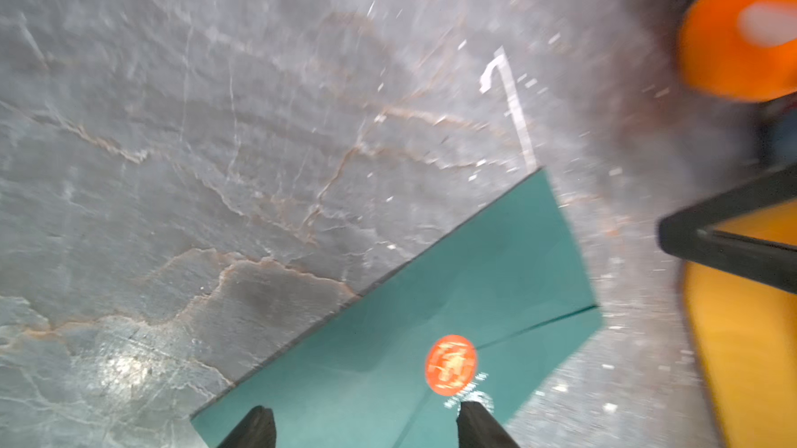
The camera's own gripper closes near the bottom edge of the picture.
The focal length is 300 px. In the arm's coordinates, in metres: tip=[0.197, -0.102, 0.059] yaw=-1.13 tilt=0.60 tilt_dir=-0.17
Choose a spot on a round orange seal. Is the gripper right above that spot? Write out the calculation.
Round orange seal: at (452, 360)
Spot straight below the gripper: (327, 371)
Gap right in the picture ≈ 0.069 m
Gap up in the picture ≈ -0.003 m
Picture right, in the arm's axes = (cos(yaw), sin(yaw)) = (cos(-1.13), sin(-1.13)) = (0.427, -0.904)
Picture up, in the arm's axes = (-sin(yaw), cos(yaw)) = (0.904, 0.427)
Move = gap right × picture right + gap up × picture up = 0.069 × (0.427, -0.904) + (-0.003) × (0.904, 0.427) = (0.027, -0.064) m
Goal = tip + move = (0.197, -0.102) + (0.027, -0.064) = (0.224, -0.166) m
Length of the move = √(0.027² + (-0.064)²) = 0.069 m
Lined up (within 0.02 m)? 0.069 ≥ 0.02, so no
